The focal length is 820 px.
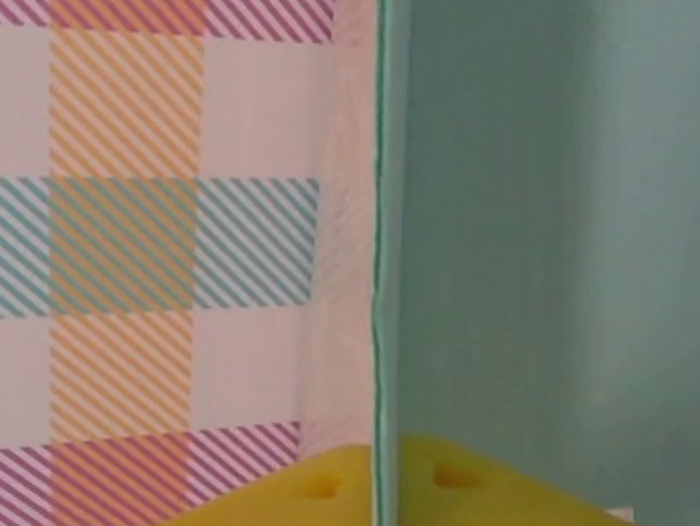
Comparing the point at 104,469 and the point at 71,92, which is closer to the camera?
the point at 71,92

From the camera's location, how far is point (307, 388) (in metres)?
0.565

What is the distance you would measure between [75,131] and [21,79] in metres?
0.041

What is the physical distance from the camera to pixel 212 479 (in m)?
0.584

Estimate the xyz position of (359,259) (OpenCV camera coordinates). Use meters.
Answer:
(0.006, -0.002, 0.462)

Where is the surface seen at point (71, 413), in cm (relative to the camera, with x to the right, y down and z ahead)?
(-17.7, 9.5, 53.5)

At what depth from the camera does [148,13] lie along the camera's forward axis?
18.39 inches

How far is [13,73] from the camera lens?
0.456 metres

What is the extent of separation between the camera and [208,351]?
1.806ft

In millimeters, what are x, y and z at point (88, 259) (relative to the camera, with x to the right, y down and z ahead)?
(-160, -3, 505)

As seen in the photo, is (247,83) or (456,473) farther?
(247,83)

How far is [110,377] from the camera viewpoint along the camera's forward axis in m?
0.535

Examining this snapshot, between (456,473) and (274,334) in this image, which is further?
(274,334)

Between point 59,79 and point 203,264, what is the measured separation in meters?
0.144

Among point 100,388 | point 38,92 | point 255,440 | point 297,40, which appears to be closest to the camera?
point 38,92

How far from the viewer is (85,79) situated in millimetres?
469

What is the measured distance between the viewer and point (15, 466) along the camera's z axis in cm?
53.6

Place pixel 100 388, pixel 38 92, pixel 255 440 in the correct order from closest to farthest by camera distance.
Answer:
pixel 38 92, pixel 100 388, pixel 255 440

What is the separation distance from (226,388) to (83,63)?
233mm

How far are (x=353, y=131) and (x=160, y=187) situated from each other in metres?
0.128

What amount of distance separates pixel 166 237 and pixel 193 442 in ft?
0.484

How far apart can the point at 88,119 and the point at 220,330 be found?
162 millimetres

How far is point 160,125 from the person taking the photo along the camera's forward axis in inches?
19.34
